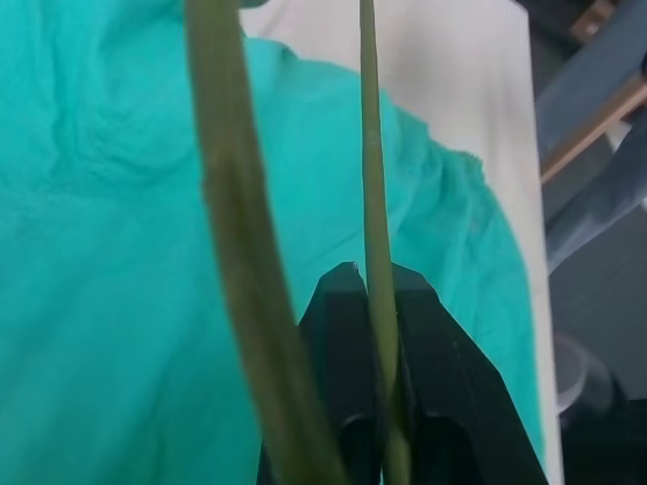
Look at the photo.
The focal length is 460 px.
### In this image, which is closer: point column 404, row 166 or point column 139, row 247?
Point column 139, row 247.

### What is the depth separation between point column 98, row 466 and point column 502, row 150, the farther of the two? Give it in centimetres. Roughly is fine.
21 centimeters.

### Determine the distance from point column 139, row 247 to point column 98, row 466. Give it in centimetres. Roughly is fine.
7 centimeters.

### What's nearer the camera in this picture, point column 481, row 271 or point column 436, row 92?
Point column 481, row 271.

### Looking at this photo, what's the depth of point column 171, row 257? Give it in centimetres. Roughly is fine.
16 centimeters.

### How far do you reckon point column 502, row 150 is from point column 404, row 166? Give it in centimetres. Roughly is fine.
14 centimeters.

